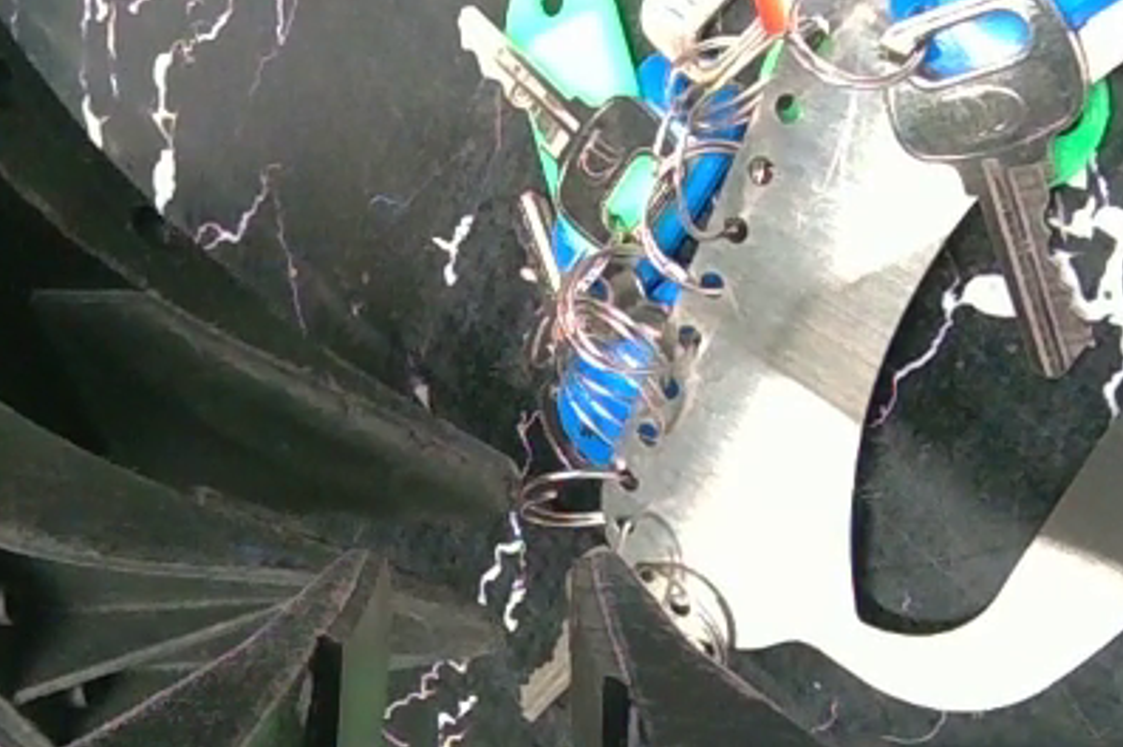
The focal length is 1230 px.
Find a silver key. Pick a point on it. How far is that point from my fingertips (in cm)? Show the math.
Where the fingertips would meet: at (471, 577), depth ≈ 14.9 cm
Silver key: at (980, 120), depth ≈ 16.1 cm
Forward = object depth - fingertip depth = 16.1 - 14.9 = 1.2 cm
Right of the fingertips ≈ 6.6 cm
Down from the fingertips ≈ -5.9 cm
Distance = √(forward² + right² + down²) = √(1.2² + 6.6² + (-5.9)²) = 8.9 cm
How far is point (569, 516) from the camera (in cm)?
23.7
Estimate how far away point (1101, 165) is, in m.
0.159
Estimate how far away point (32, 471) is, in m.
0.167
